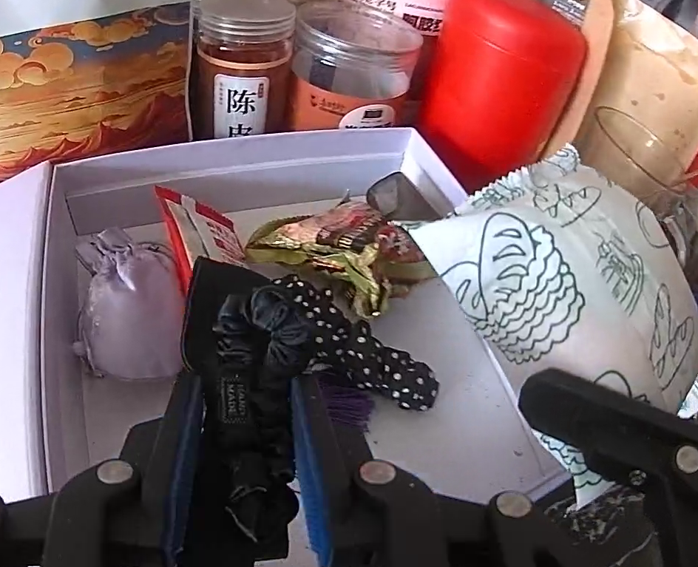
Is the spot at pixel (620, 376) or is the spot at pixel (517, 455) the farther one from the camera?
The spot at pixel (517, 455).

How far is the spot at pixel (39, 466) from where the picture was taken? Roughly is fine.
0.12 metres.

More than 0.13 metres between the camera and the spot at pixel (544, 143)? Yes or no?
Yes.

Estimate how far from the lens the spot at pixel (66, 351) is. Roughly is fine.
0.18 metres.

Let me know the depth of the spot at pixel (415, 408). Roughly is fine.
0.22 metres.

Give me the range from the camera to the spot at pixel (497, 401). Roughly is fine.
0.24 metres.

